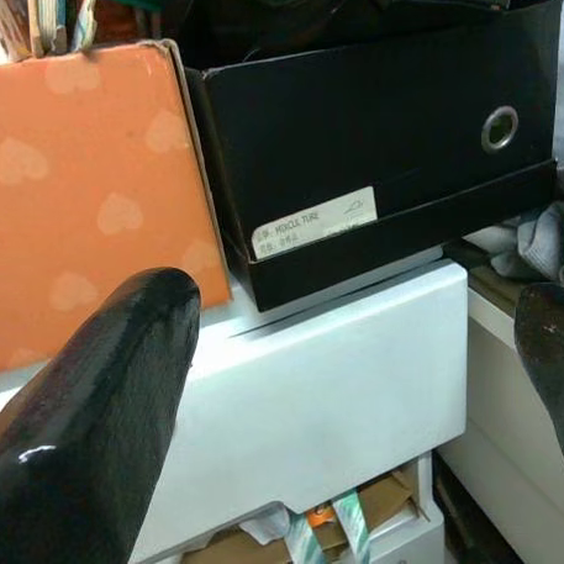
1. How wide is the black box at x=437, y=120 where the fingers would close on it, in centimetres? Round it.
It's about 12 cm across.
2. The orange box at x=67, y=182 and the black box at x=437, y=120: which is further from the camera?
The black box sits farther back.
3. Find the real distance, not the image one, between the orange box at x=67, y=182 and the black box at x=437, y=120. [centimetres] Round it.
The distance is about 18 cm.
